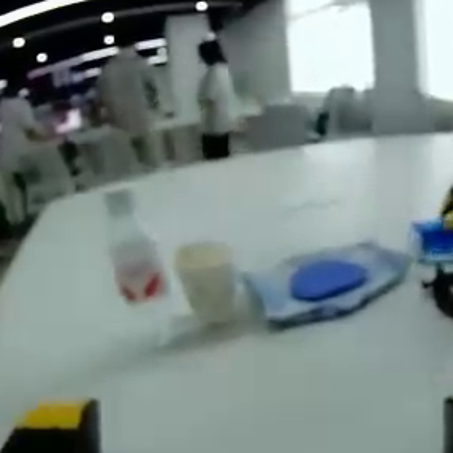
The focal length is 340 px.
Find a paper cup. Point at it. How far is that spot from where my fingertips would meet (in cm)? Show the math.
Where the fingertips would meet: pixel (258, 393), depth ≈ 12.4 cm
Paper cup: pixel (208, 281), depth ≈ 34.2 cm
Ahead = object depth - fingertip depth = 34.2 - 12.4 = 21.8 cm
Right of the fingertips ≈ -5.6 cm
Down from the fingertips ≈ -3.3 cm
Straight-line distance = √(ahead² + right² + down²) = √(21.8² + (-5.6)² + (-3.3)²) = 22.7 cm
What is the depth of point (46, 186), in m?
2.187
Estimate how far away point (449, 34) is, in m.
2.039
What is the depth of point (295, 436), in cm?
24.6
